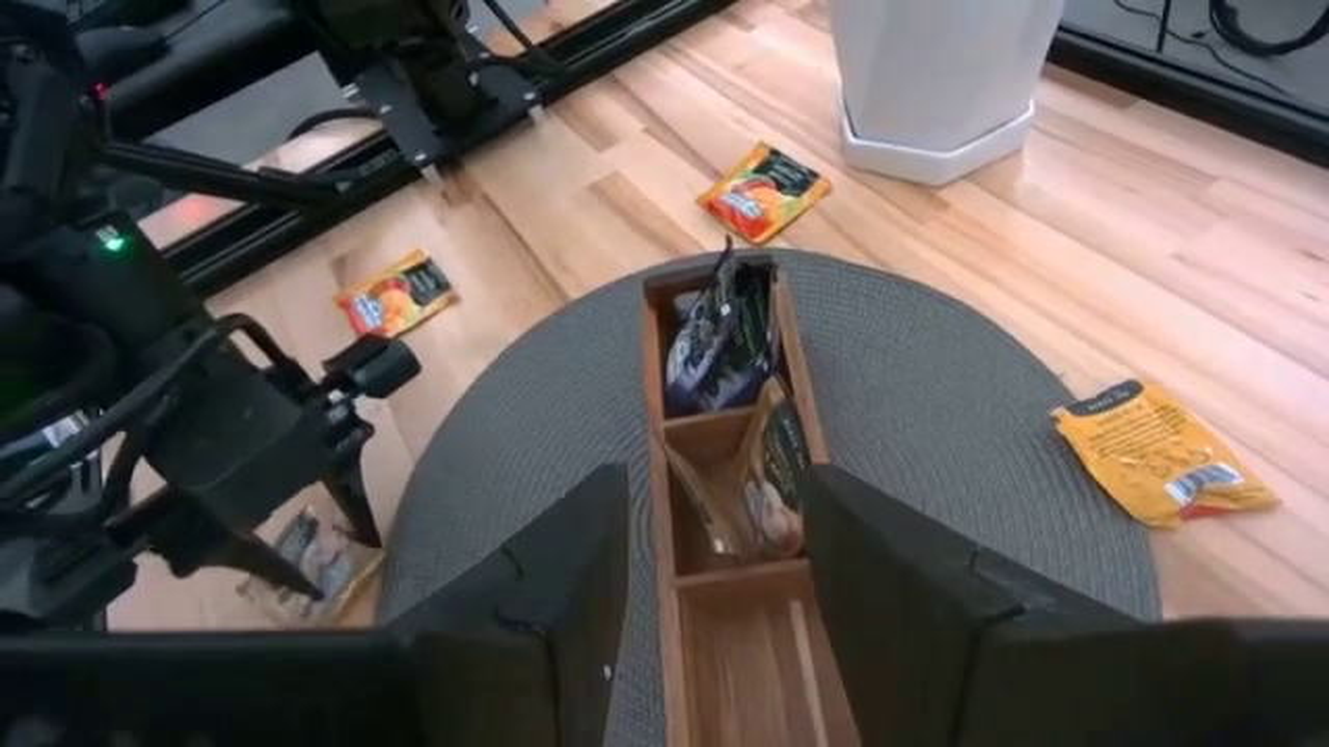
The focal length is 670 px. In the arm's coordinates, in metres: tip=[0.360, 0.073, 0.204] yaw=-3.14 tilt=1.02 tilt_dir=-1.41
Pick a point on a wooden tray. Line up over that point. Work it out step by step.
Wooden tray: at (754, 692)
Going straight down, the gripper lands at: (815, 722)
Gap right in the picture ≈ -0.023 m
Gap up in the picture ≈ 0.012 m
Picture right, in the arm's axes = (cos(yaw), sin(yaw)) = (cos(-3.14), sin(-3.14)) = (-1.000, -0.002)
Picture up, in the arm's axes = (-sin(yaw), cos(yaw)) = (0.002, -1.000)
Move = gap right · picture right + gap up · picture up = -0.023 · (-1.000, -0.002) + 0.012 · (0.002, -1.000) = (0.023, -0.012) m
New position = tip + move = (0.360, 0.073) + (0.023, -0.012) = (0.383, 0.061) m
Distance to move = √(0.023² + (-0.012)²) = 0.026 m
Lined up before the move (within 0.02 m)? 0.026 ≥ 0.02, so no
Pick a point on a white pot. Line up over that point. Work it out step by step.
White pot: at (939, 59)
Going straight down, the gripper lands at: (815, 722)
Gap right in the picture ≈ 0.118 m
Gap up in the picture ≈ 0.319 m
Picture right, in the arm's axes = (cos(yaw), sin(yaw)) = (cos(-3.14), sin(-3.14)) = (-1.000, -0.002)
Picture up, in the arm's axes = (-sin(yaw), cos(yaw)) = (0.002, -1.000)
Move = gap right · picture right + gap up · picture up = 0.118 · (-1.000, -0.002) + 0.319 · (0.002, -1.000) = (-0.117, -0.319) m
New position = tip + move = (0.360, 0.073) + (-0.117, -0.319) = (0.243, -0.246) m
Distance to move = √((-0.117)² + (-0.319)²) = 0.340 m
Lined up before the move (within 0.02 m)? 0.340 ≥ 0.02, so no
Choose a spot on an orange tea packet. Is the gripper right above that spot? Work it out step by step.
Orange tea packet: at (1165, 467)
Going straight down, the gripper lands at: (815, 722)
Gap right in the picture ≈ 0.165 m
Gap up in the picture ≈ 0.094 m
Picture right, in the arm's axes = (cos(yaw), sin(yaw)) = (cos(-3.14), sin(-3.14)) = (-1.000, -0.002)
Picture up, in the arm's axes = (-sin(yaw), cos(yaw)) = (0.002, -1.000)
Move = gap right · picture right + gap up · picture up = 0.165 · (-1.000, -0.002) + 0.094 · (0.002, -1.000) = (-0.165, -0.094) m
New position = tip + move = (0.360, 0.073) + (-0.165, -0.094) = (0.195, -0.021) m
Distance to move = √((-0.165)² + (-0.094)²) = 0.190 m
Lined up (within 0.02 m)? 0.190 ≥ 0.02, so no
